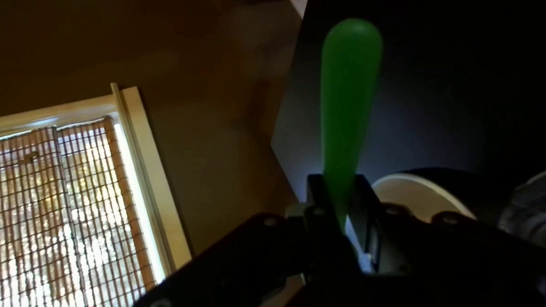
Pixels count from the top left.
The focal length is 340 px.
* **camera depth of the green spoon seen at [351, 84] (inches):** 4.6
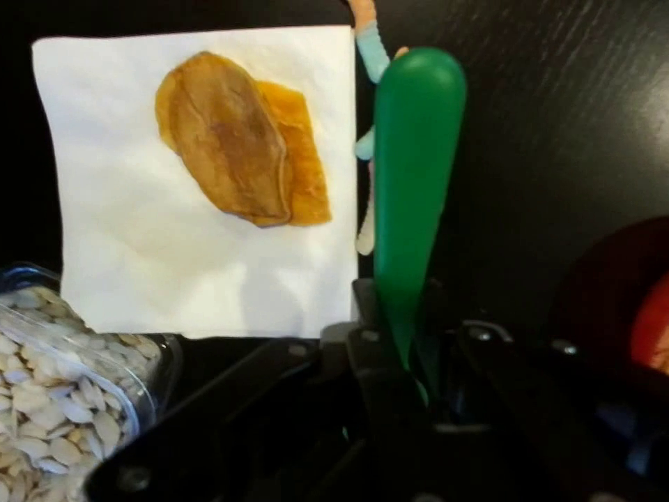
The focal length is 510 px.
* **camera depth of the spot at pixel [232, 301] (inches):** 11.7
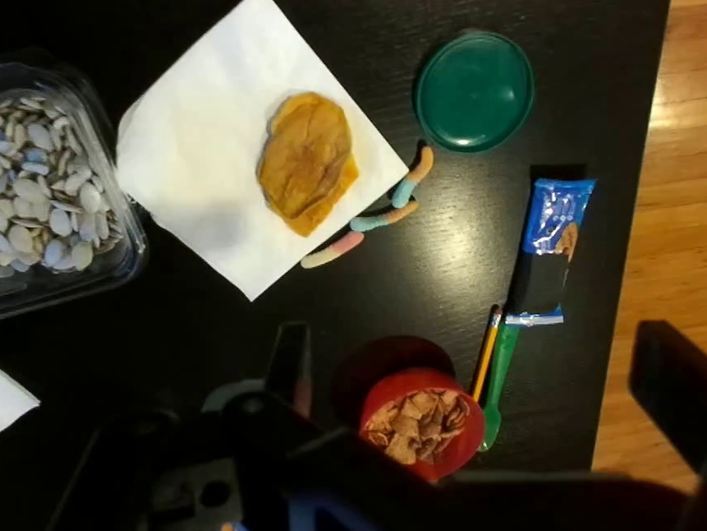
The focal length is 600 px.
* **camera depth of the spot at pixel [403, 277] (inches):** 20.4
